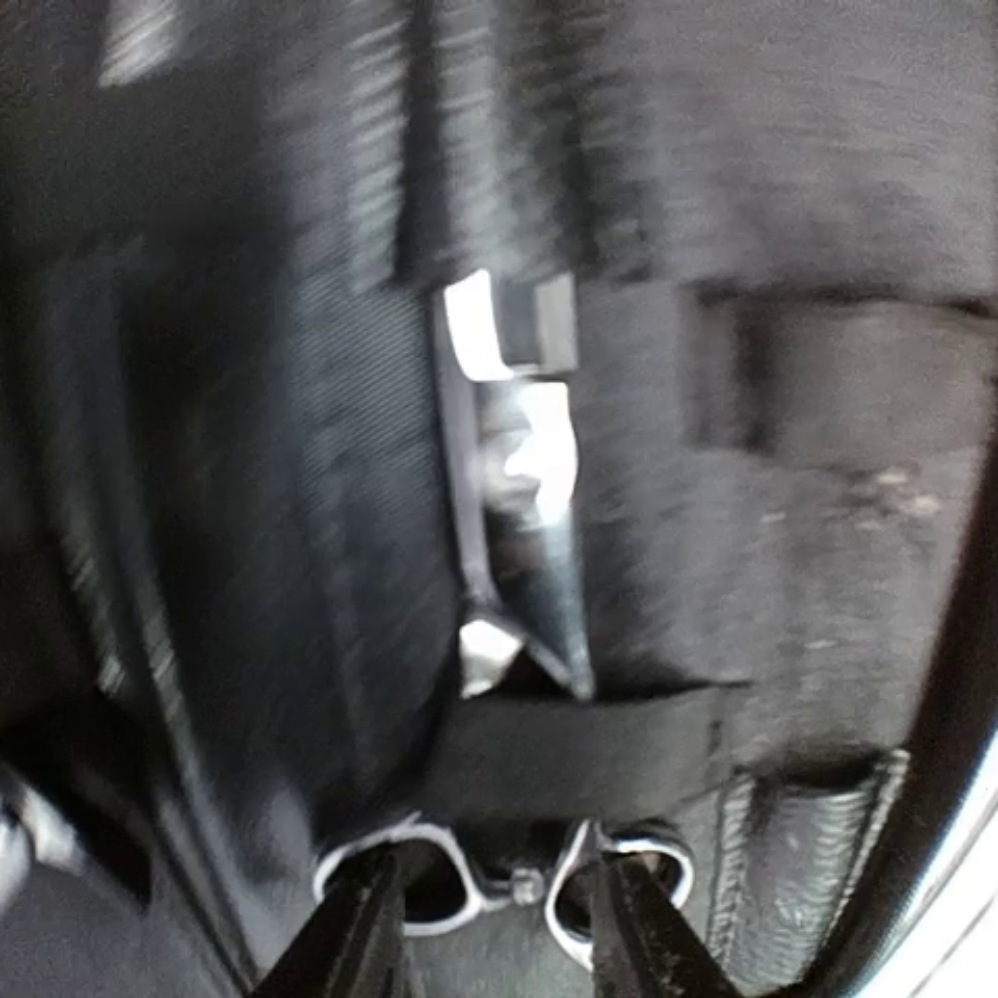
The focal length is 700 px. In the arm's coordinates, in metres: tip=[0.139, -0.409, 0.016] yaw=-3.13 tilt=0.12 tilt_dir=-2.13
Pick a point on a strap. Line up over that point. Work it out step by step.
Strap: pixel (516, 757)
Where the gripper would land: (496, 882)
Gap right in the picture ≈ 0.003 m
Gap up in the picture ≈ 0.023 m
Picture right, in the arm's axes = (cos(yaw), sin(yaw)) = (cos(-3.13), sin(-3.13)) = (-1.000, -0.012)
Picture up, in the arm's axes = (-sin(yaw), cos(yaw)) = (0.012, -1.000)
Move = gap right × picture right + gap up × picture up = 0.003 × (-1.000, -0.012) + 0.023 × (0.012, -1.000) = (-0.003, -0.023) m
Target = tip + move = (0.139, -0.409) + (-0.003, -0.023) = (0.136, -0.432) m
Distance to move = √((-0.003)² + (-0.023)²) = 0.023 m
Lined up already (within 0.02 m)? 0.023 ≥ 0.02, so no
